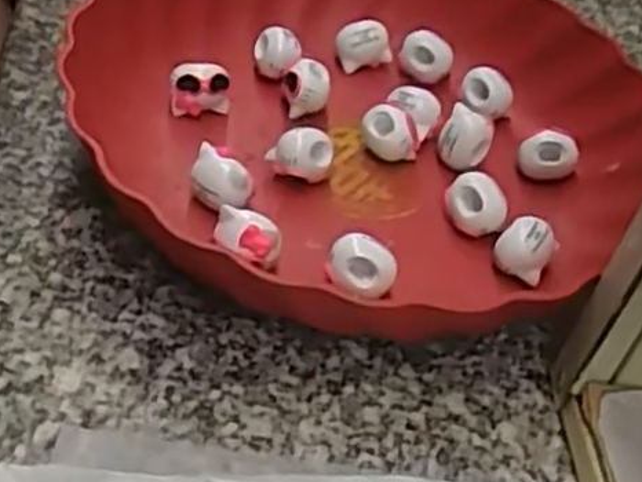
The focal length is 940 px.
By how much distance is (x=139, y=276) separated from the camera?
344 mm

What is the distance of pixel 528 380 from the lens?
13.37 inches

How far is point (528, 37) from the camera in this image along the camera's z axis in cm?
44.6

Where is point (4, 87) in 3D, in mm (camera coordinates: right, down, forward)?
(-140, -68, 412)

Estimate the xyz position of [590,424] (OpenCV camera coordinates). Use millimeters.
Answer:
(88, 60, 307)

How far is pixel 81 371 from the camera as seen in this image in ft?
1.01

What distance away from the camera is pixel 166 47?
41.4cm

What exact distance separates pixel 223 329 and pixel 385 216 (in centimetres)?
9.7

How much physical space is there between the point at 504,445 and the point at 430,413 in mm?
27

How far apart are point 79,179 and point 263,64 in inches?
4.43

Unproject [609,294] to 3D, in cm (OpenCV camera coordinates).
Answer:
(9.1, 1.7, 29.6)

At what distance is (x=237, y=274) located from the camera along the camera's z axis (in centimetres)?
29.2

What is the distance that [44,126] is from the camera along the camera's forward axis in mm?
398

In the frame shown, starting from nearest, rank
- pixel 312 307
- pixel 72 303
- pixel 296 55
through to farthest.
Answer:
pixel 312 307 < pixel 72 303 < pixel 296 55

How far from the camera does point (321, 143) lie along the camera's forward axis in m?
0.38

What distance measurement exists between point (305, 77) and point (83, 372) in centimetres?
17.4

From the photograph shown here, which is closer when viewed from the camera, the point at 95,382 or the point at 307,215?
the point at 95,382

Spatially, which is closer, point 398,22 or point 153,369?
point 153,369

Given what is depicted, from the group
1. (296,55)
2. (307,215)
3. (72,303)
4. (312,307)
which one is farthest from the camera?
(296,55)

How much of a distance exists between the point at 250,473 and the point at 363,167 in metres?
0.17

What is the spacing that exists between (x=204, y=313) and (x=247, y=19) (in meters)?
0.17

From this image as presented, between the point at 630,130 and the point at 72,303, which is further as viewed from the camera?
the point at 630,130

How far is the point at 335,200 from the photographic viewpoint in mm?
393
